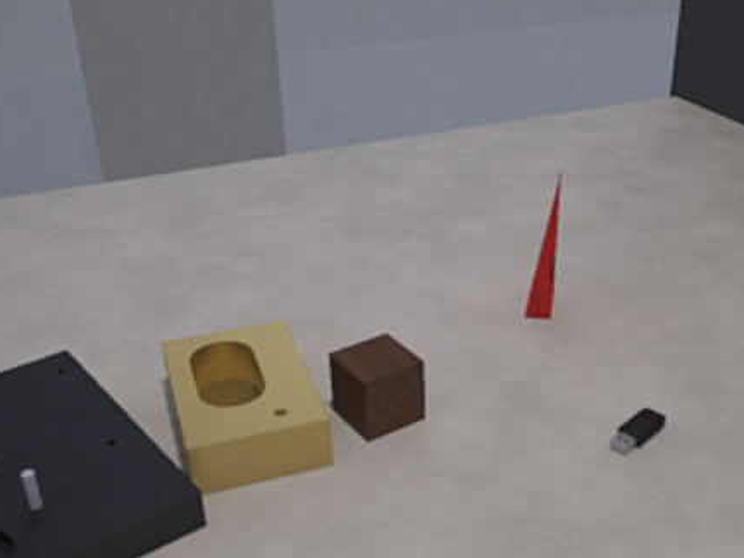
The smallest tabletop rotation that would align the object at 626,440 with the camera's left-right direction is 44 degrees.
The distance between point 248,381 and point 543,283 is 9 inches.
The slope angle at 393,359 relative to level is 0 degrees.
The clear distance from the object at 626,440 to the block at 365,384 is 5 inches.
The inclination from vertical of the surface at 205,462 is 0 degrees.
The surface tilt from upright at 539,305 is 0 degrees.
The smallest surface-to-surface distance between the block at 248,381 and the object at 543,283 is 7 inches.
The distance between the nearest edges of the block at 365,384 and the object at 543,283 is 6 inches.
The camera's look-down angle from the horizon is 27 degrees.
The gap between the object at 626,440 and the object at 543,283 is 6 inches.
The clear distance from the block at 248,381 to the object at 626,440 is 7 inches.
